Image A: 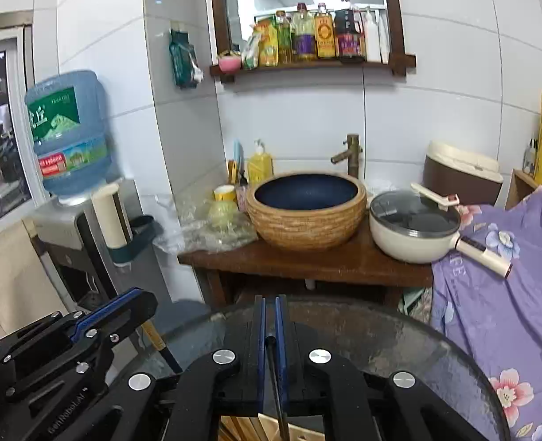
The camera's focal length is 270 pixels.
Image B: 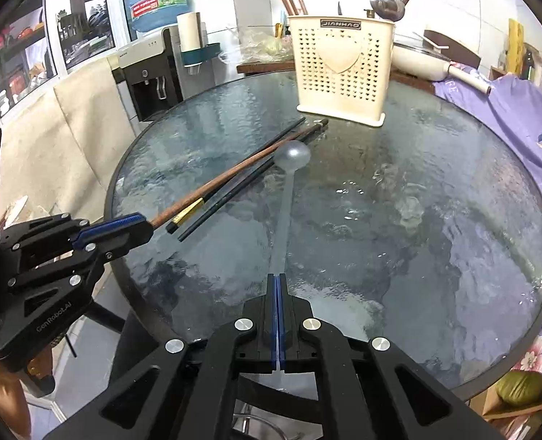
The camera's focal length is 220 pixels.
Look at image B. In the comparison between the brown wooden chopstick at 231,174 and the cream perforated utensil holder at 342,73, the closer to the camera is the brown wooden chopstick.
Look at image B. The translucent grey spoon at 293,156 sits 21.1 cm from the camera.
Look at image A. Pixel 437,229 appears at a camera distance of 62.4 cm.
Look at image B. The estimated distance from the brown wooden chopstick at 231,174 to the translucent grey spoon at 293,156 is 6.2 cm.
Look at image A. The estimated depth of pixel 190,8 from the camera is 77.7 cm.
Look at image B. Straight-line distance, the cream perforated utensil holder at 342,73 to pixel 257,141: 15.1 cm.
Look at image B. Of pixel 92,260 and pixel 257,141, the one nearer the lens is pixel 92,260.
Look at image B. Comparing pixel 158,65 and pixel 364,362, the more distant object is pixel 158,65.
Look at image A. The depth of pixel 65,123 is 58.5 cm.
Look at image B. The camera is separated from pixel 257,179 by 20.8 cm.
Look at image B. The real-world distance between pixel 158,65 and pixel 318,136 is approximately 80.4 cm.
